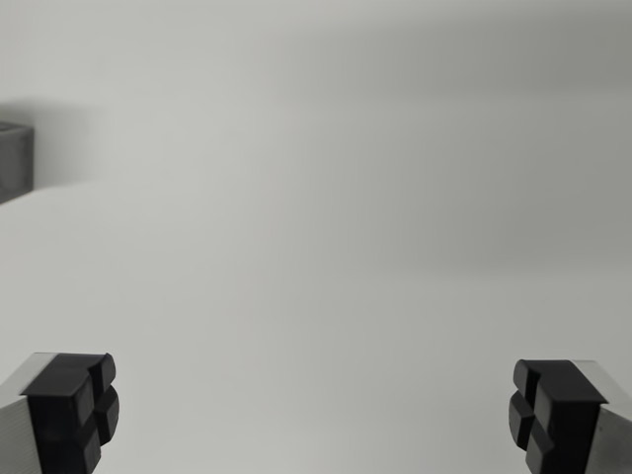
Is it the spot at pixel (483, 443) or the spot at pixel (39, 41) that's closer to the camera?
The spot at pixel (39, 41) is the nearer one.
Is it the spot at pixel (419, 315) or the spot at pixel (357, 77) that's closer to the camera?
The spot at pixel (357, 77) is the nearer one.
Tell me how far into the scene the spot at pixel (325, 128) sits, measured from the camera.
Approximately 0.394 metres.
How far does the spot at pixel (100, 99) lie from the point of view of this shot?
Roughly 0.392 metres.
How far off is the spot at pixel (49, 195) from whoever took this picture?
It's roughly 0.416 metres from the lens.
